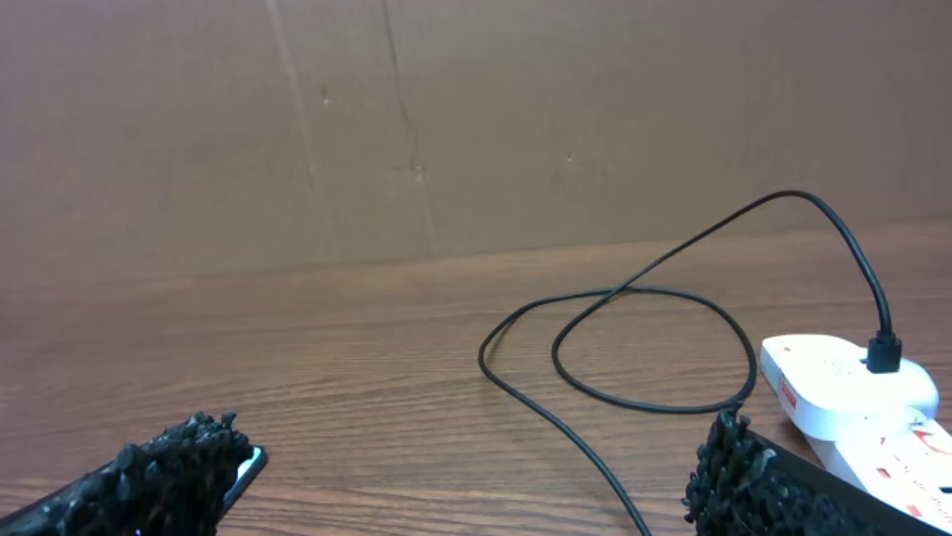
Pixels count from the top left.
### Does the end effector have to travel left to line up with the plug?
No.

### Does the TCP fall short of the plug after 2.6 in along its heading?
Yes.

